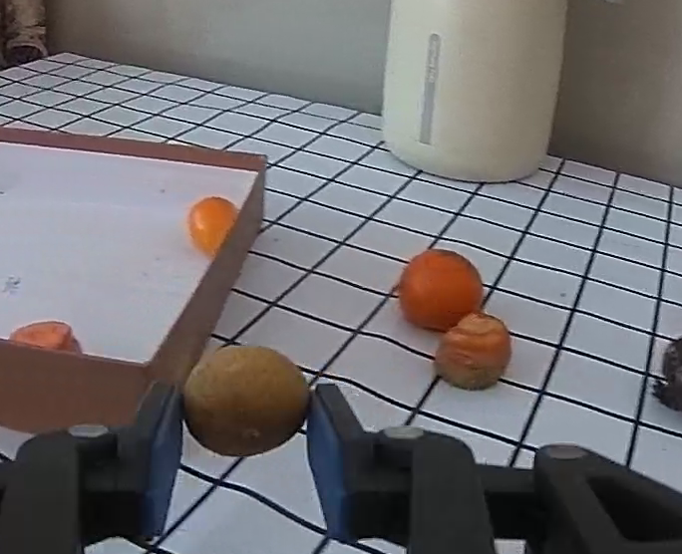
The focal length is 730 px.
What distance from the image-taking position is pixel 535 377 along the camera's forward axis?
1.125 feet

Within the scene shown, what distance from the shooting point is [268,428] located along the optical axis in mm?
136

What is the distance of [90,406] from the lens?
0.26 metres

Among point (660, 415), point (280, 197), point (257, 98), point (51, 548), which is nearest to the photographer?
point (51, 548)

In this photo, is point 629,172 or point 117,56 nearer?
point 629,172

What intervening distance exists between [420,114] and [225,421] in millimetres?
423

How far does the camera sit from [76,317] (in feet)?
1.15

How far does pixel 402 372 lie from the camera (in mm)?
341

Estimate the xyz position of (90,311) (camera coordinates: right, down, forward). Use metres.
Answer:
(-0.124, 0.018, 0.356)

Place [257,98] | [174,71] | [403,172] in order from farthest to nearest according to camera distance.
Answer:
[174,71] → [257,98] → [403,172]

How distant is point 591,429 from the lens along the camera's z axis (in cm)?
31.2

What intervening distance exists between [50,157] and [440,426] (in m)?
0.30

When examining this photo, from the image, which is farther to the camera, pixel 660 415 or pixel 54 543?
pixel 660 415

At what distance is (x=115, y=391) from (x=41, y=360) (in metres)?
0.03

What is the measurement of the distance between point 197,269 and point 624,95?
399 millimetres

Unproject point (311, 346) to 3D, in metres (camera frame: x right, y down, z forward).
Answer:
(-0.014, 0.033, 0.353)

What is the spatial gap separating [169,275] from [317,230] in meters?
0.11

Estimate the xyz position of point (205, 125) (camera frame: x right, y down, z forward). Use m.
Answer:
(-0.112, -0.127, 0.607)

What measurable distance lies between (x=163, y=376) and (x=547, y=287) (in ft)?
0.78

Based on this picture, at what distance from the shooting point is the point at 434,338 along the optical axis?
0.37 metres

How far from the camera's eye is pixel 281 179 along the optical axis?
522mm

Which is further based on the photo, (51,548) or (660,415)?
(660,415)

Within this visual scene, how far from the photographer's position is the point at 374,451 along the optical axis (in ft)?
0.35
